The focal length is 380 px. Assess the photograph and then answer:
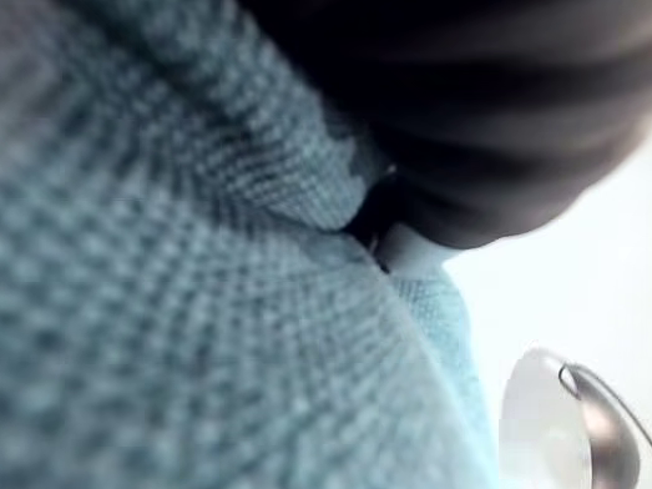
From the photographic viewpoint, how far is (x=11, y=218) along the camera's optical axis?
1.31 inches

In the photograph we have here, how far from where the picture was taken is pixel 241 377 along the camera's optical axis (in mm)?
37

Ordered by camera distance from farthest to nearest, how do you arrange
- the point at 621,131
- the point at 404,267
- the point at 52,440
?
1. the point at 404,267
2. the point at 621,131
3. the point at 52,440

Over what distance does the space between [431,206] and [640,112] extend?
1.08 inches

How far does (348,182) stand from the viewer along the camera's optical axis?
6.1 cm

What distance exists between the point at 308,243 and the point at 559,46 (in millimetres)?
39

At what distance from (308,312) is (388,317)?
0.043 feet

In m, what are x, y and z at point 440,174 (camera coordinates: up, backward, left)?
(0.010, -0.056, -0.017)

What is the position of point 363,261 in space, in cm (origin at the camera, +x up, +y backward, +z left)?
(-0.3, -6.8, -0.7)

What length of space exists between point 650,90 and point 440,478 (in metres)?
0.060

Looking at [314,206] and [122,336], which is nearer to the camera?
[122,336]

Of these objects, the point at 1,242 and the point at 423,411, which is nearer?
the point at 1,242

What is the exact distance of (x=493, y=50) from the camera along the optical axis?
0.141ft

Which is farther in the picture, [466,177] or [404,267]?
[404,267]

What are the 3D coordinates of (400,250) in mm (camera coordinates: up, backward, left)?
(-1, -77, -15)

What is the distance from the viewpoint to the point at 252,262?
44 mm

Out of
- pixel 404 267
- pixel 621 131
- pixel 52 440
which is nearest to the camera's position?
pixel 52 440

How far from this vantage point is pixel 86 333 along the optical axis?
33 mm

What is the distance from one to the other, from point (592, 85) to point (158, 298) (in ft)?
0.175

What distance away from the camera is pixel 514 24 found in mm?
40

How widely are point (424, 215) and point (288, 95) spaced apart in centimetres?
3.1

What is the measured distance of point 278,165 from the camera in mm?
53

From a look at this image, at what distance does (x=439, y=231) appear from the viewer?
67mm
